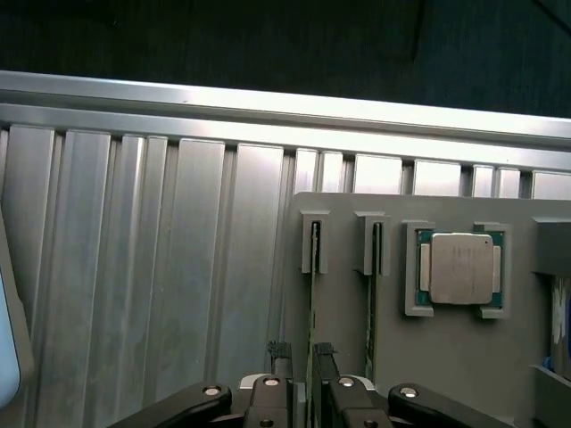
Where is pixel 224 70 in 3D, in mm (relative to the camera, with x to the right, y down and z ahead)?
(-191, -466, 1106)

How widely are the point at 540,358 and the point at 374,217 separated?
145 millimetres

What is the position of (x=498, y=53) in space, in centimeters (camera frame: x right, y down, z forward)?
(68.7, -52.9, 111.7)

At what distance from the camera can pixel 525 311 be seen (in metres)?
0.224

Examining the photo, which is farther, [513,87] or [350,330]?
[513,87]

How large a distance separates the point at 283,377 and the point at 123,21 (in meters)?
1.319

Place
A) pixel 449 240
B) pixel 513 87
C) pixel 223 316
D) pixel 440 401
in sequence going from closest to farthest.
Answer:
pixel 440 401 < pixel 449 240 < pixel 223 316 < pixel 513 87

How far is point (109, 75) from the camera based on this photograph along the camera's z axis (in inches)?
43.50

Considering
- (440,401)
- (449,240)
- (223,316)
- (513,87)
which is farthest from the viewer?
(513,87)

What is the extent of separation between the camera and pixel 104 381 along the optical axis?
0.236m

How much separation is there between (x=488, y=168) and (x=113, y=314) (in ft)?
0.895

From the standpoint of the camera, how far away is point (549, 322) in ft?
0.735

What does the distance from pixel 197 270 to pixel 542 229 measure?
0.738ft

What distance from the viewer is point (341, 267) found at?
0.227 meters

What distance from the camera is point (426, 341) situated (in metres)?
0.224

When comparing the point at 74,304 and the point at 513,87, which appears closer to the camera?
the point at 74,304

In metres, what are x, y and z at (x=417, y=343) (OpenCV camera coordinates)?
(0.085, 0.080, 0.224)

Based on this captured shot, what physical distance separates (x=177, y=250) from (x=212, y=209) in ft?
0.120

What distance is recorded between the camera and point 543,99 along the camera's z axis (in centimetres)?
111.1

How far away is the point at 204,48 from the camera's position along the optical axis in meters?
1.110

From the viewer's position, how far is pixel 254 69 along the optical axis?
3.631ft

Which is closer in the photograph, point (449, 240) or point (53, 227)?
point (449, 240)
